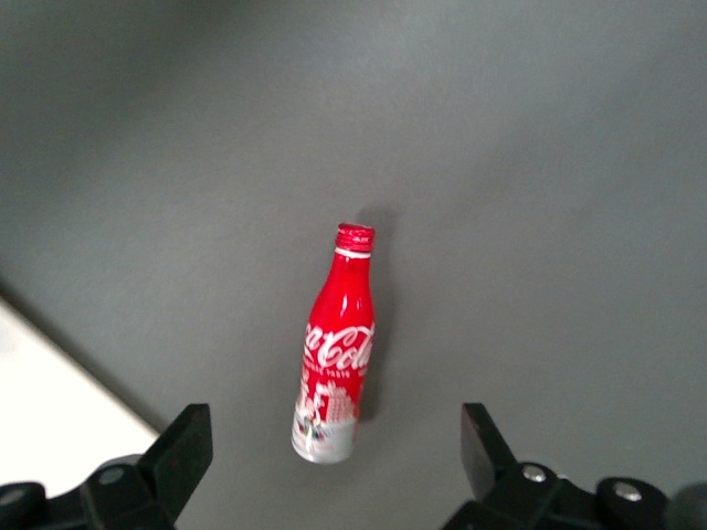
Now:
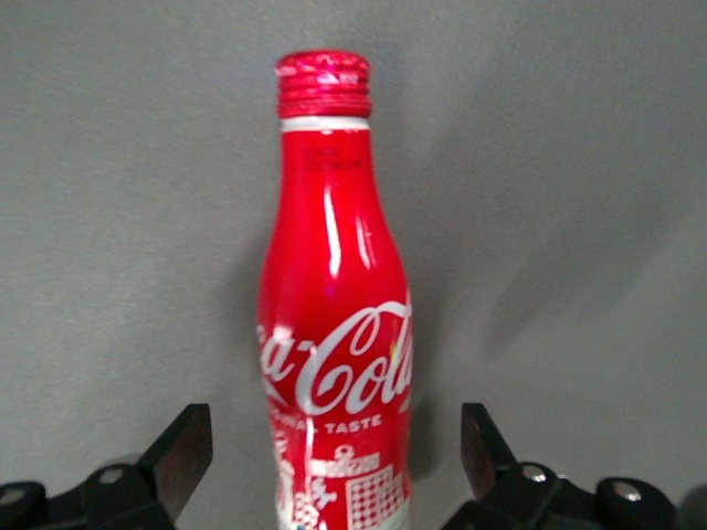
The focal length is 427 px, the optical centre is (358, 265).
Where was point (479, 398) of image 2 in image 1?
[405, 384]
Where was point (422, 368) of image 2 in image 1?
[378, 362]
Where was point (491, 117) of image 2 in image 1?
[431, 252]
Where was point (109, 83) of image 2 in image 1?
[267, 208]
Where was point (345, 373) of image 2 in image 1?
[339, 352]
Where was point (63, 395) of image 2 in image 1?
[210, 336]
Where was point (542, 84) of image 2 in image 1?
[458, 242]
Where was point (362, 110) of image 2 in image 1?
[368, 250]
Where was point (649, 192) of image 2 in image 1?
[506, 300]
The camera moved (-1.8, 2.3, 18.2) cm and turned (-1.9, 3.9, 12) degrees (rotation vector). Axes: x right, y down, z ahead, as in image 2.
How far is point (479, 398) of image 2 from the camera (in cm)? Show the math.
In image 1: (405, 384)
Lens distortion: small
With the camera's turn undone = (405, 384) rotated by (1.9, -3.9, -12) degrees = (398, 359)
Shift in x = 398 - 479 = -81 px
Pixels from centre = 398 - 358 = 40 px
Depth = (focal length * move right - pixels from centre * move ahead) / shift = (427 * (-1.8) - 40 * 18.2) / (-81) = (-768.6 - 728) / (-81) = -1496.6 / (-81) = 18.5 cm
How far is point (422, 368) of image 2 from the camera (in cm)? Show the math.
In image 1: (378, 362)
Lens distortion: small
With the camera's turn undone = (378, 362) rotated by (1.9, -3.9, -12) degrees = (367, 344)
Shift in x = 367 - 422 = -55 px
Pixels from centre = 367 - 358 = 9 px
Depth = (focal length * move right - pixels from centre * move ahead) / shift = (427 * (-1.8) - 9 * 18.2) / (-55) = (-768.6 - 163.8) / (-55) = -932.4 / (-55) = 17.0 cm
